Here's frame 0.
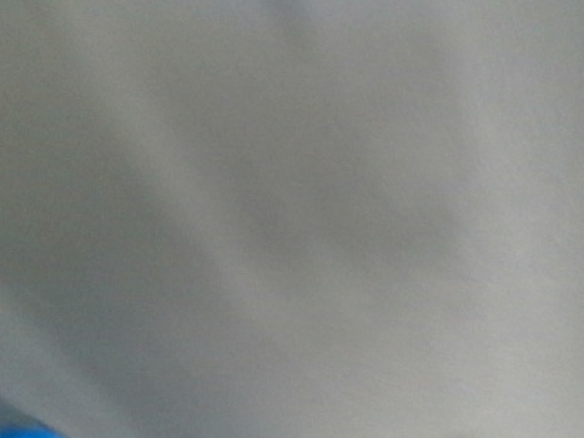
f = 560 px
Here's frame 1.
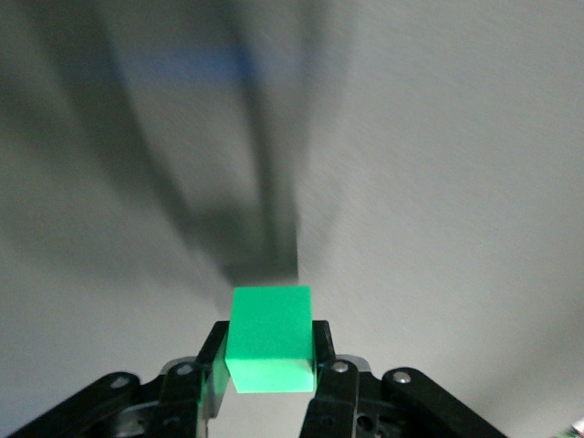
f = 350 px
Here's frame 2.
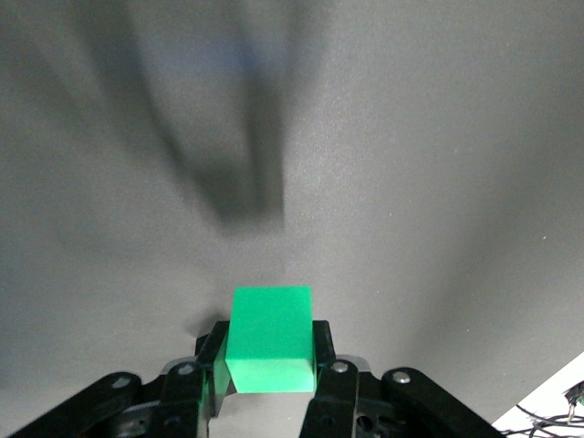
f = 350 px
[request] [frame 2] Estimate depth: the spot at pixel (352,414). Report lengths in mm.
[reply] 88
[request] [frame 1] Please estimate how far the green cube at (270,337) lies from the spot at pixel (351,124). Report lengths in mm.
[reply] 86
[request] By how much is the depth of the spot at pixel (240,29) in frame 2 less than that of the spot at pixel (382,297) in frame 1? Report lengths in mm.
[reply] 79
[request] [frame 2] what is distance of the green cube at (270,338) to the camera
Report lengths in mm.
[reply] 141
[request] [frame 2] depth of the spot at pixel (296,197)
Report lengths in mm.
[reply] 185
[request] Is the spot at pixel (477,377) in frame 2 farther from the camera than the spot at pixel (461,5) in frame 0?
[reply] yes
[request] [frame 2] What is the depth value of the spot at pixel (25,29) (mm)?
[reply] 120
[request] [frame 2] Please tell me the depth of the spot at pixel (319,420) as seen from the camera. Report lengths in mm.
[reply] 85
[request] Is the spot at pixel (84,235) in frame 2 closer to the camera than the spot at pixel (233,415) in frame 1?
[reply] yes
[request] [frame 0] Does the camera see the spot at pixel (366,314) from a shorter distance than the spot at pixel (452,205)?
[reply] no
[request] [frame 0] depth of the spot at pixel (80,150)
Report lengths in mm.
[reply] 282
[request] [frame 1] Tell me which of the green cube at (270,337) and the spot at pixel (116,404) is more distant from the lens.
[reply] green cube at (270,337)
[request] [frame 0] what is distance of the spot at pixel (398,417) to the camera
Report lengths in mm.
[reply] 353
